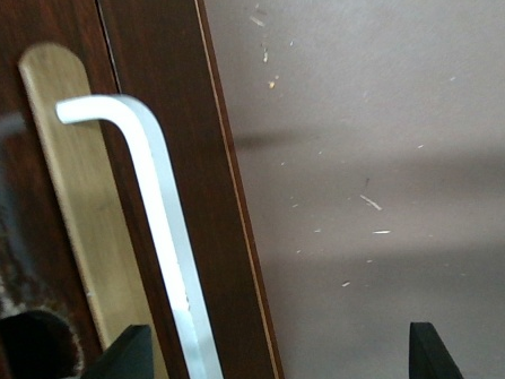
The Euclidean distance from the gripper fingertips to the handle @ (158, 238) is 6cm.
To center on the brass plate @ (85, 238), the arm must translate left.
